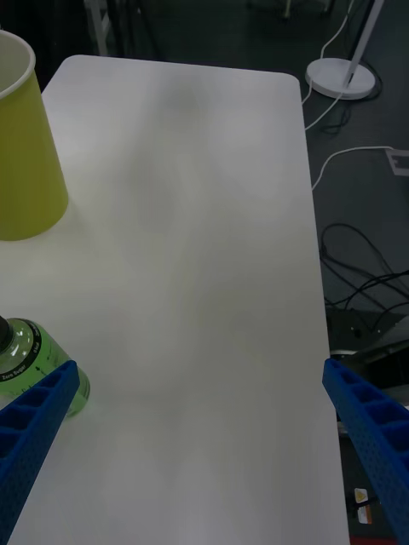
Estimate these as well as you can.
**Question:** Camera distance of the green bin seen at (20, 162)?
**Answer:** It's 17.1 inches away.

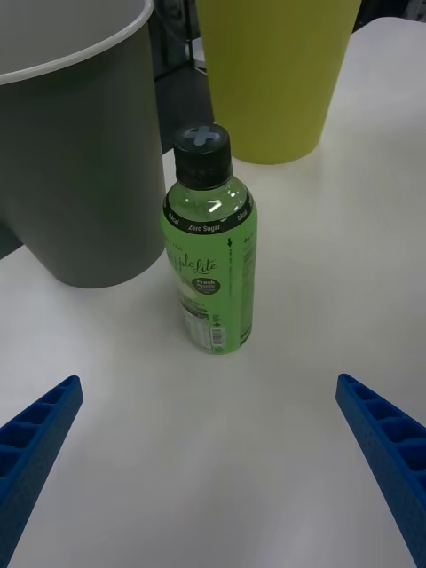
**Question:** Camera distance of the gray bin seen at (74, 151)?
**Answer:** It's 9.8 inches away.

